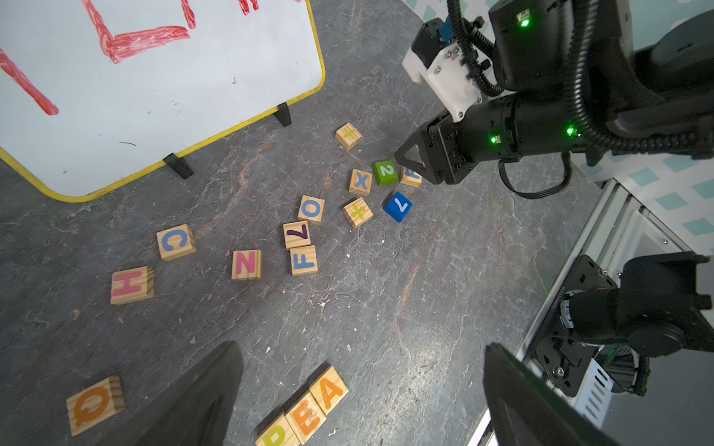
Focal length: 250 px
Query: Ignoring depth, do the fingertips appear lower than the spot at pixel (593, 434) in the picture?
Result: No.
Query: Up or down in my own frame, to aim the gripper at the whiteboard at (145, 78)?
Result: up
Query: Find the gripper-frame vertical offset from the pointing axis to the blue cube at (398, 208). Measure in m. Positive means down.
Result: 0.063
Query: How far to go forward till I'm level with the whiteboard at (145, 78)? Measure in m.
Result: 0.229
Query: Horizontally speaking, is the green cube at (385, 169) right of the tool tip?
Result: Yes.
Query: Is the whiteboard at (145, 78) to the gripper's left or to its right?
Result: left
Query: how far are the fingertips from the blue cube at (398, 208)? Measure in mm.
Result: 273
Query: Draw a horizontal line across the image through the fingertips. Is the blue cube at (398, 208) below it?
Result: No.
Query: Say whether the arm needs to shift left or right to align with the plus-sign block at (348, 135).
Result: left
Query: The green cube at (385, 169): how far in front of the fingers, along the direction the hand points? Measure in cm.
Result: 30.2
